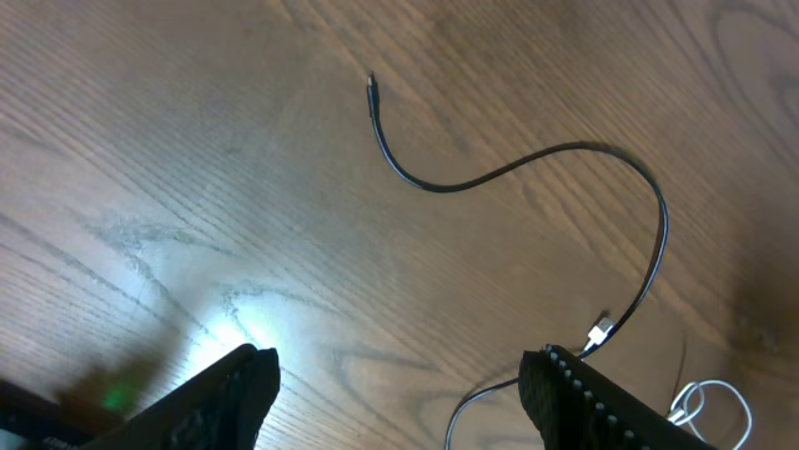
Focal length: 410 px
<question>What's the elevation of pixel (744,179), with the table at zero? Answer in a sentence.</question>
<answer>Relative to the table, the height of pixel (744,179) is 0 mm.</answer>
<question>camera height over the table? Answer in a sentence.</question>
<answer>The camera is 346 mm above the table.</answer>
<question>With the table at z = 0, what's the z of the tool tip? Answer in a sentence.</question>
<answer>The fingertips are 262 mm off the table.</answer>
